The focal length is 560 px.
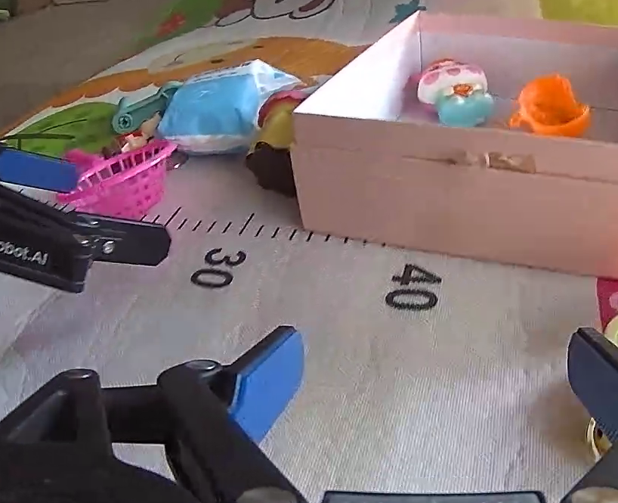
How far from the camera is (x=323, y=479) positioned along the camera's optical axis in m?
0.188

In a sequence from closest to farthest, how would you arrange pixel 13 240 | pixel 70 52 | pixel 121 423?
pixel 121 423, pixel 13 240, pixel 70 52

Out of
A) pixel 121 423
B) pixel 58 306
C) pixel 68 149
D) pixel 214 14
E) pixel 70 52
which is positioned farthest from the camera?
pixel 70 52

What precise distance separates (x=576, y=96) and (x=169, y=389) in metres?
0.385

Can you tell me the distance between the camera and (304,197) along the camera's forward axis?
11.49 inches

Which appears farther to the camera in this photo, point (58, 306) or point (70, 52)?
point (70, 52)

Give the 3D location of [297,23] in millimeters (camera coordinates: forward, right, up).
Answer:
(703, -24, 298)

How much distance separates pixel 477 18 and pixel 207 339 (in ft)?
0.982

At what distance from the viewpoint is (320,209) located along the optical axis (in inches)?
11.52

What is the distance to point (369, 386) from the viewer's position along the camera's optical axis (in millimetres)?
219

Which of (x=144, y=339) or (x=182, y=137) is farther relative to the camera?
(x=182, y=137)

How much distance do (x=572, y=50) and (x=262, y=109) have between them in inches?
8.89

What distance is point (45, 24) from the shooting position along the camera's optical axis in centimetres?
142.5

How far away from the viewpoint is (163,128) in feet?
1.203

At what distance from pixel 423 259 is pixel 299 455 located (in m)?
0.120

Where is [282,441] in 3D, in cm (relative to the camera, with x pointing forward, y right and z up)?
(20.5, -1.2, -7.1)

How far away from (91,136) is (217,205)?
0.197m

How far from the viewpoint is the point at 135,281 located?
296 mm

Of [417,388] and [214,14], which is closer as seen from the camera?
[417,388]

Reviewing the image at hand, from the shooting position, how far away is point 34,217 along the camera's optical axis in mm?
192

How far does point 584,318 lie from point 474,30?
0.834ft

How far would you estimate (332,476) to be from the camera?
189 mm

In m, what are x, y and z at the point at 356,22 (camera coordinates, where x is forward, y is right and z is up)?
(0.648, 0.051, 0.279)
